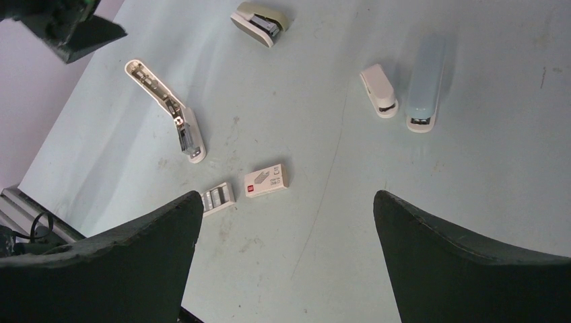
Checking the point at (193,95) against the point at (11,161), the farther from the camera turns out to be the point at (11,161).
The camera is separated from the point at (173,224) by 11.3 cm.
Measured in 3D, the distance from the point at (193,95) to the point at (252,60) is 12.1 cm.
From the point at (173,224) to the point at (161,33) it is 61.2 cm.
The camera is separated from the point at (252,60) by 47.1 cm.
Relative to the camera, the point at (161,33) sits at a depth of 60.4 cm.
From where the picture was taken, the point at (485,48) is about 32.9 cm away.
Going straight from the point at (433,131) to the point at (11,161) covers 85.6 cm.
